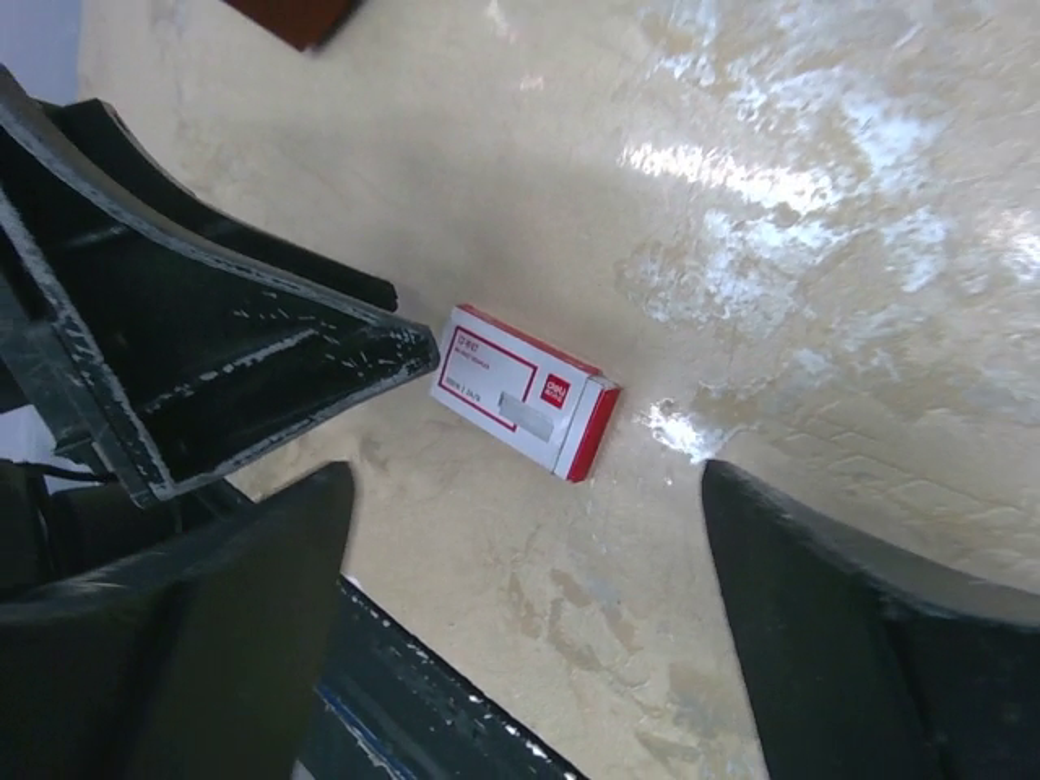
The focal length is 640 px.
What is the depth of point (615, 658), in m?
0.233
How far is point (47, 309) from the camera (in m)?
0.135
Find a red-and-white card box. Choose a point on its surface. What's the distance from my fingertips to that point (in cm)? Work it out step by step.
Where the fingertips would meet: at (526, 477), depth ≈ 14.9 cm
Red-and-white card box: at (540, 398), depth ≈ 23.1 cm
Forward = object depth - fingertip depth = 23.1 - 14.9 = 8.2 cm
Right of the fingertips ≈ 0.4 cm
Down from the fingertips ≈ -1.8 cm
Total distance = sqrt(forward^2 + right^2 + down^2) = sqrt(8.2^2 + 0.4^2 + (-1.8)^2) = 8.4 cm
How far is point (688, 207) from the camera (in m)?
0.206
